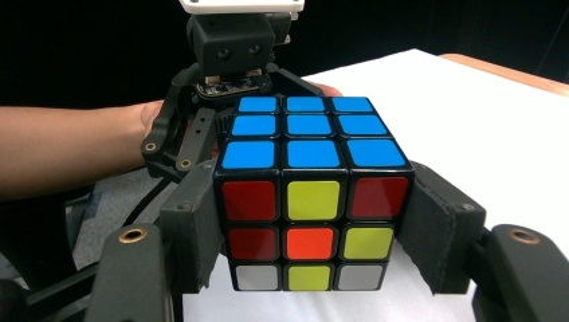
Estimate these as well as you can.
Question: How far from the camera would you say the spot at (491, 133) is? Tell me briefly.
Answer: Around 33.6cm.

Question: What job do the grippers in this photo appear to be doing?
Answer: Holding or handing over a puzzle cube

Question: camera to the cube at (309, 195) distance pls
Tell me briefly.
Answer: That's 7.3cm.

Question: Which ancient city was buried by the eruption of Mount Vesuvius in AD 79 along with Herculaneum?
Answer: Pompeii

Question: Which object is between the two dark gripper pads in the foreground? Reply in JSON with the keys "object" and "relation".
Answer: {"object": "colourful puzzle cube", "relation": "between the two dark gripper pads"}

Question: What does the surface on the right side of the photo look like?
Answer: It is a plain white surface, like a tabletop, with a brownish edge at the far side.

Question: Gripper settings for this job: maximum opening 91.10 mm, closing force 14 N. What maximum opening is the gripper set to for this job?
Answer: The maximum opening is set to 91.10 mm.

